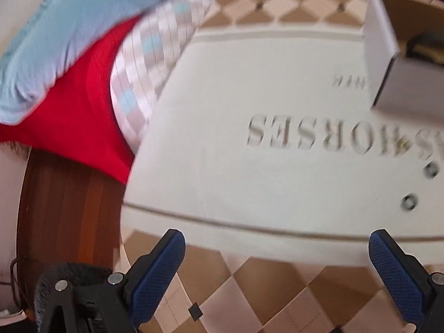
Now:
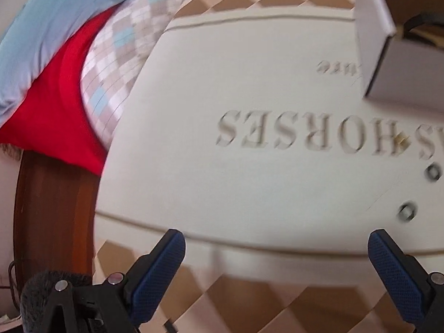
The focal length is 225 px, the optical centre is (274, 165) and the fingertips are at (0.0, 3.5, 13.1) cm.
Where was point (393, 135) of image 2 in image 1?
[397, 138]
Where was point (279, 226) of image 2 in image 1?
[300, 214]
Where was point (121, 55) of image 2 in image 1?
[149, 61]
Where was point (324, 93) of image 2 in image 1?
[338, 102]
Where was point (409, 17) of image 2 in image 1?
[412, 35]
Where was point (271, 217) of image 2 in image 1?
[293, 206]
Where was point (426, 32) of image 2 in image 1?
[427, 47]
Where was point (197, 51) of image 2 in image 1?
[224, 61]
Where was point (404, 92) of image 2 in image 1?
[406, 102]
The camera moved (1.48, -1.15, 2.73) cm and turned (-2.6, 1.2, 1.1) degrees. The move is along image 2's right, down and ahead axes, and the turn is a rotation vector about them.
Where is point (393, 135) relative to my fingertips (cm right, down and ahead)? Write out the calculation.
Match in image 1: (397, 138)
Lens distortion: too large to triangulate
Depth by eye: about 15.7 cm
Right of the camera: about 9.3 cm
Down from the camera: about -2.4 cm
From the fingertips = (right, down, depth) - fingertips = (9.3, -2.4, 15.7) - (0.0, 3.5, 13.1) = (9.3, -5.9, 2.6) cm
Between the fingers? no
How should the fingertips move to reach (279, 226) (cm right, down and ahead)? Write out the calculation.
Match in image 1: (300, 214)
Lens distortion: small
Corrected for the turn = (300, 214) rotated by (2.6, -1.2, -1.1) degrees = (296, 203)
Disparity in y = 203 - 226 = -23 px
Pixels from centre = 203 - 165 = 38 px
Depth = (focal length * move down - pixels from centre * move ahead) / disparity = (225 * (-1.15) - 38 * 2.73) / (-23) = (-258.75 - 103.74) / (-23) = -362.49 / (-23) = 15.8 cm
Right of the camera = (x - centre x) * depth / focal length = (279 - 274) * 15.8 / 225 = 0.4 cm
Down from the camera = (y - centre y) * depth / focal length = (226 - 165) * 15.8 / 225 = 4.3 cm
From the fingertips = (right, down, depth) - fingertips = (0.4, 4.3, 15.8) - (0.0, 3.5, 13.1) = (0.4, 0.8, 2.7) cm
Between the fingers? no
